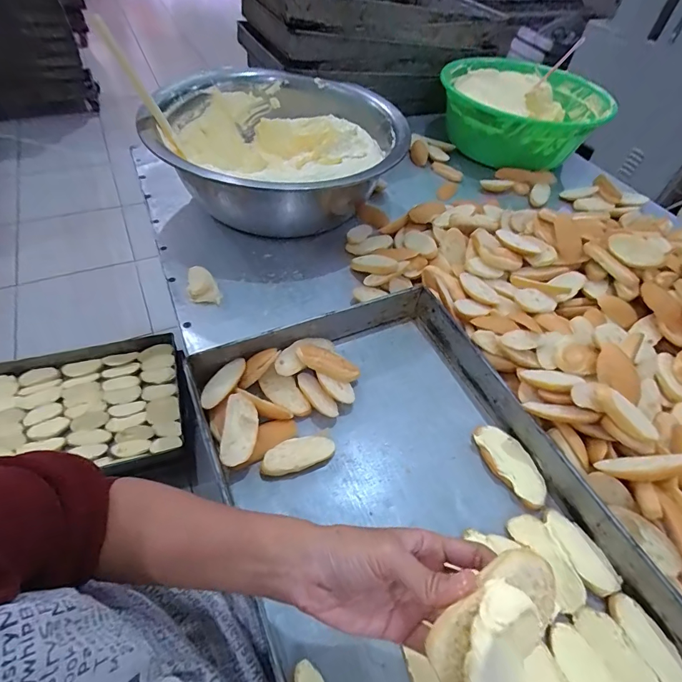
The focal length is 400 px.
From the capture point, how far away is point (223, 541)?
0.964 ft

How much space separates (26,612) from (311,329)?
0.419m

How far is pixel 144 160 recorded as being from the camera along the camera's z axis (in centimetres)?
85.7

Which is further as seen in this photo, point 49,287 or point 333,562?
point 49,287

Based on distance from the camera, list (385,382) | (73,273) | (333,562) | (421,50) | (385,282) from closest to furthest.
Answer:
(333,562)
(385,382)
(385,282)
(421,50)
(73,273)

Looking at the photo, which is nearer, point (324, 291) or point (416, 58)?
point (324, 291)

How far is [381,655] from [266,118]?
980mm

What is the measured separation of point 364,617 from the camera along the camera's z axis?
0.268 metres

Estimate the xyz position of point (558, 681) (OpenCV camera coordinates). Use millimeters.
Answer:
(195, 306, 360)

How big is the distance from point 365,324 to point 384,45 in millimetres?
823

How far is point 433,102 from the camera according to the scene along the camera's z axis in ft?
3.776

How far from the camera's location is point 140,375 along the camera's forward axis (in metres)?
1.061

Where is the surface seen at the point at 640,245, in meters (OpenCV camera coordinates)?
(0.501, -0.160, 0.669)

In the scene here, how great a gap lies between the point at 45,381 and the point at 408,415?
0.976 meters

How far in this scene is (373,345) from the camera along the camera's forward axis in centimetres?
61.1

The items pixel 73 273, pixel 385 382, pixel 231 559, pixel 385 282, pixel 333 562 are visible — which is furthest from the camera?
pixel 73 273

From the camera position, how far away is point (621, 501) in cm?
43.0

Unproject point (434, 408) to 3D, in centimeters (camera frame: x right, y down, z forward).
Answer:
(13.2, 9.4, 56.2)

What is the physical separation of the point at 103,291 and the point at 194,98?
0.996m

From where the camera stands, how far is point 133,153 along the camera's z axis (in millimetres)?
862

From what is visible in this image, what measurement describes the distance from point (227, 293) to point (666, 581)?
2.137 ft

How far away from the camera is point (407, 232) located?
30.31 inches
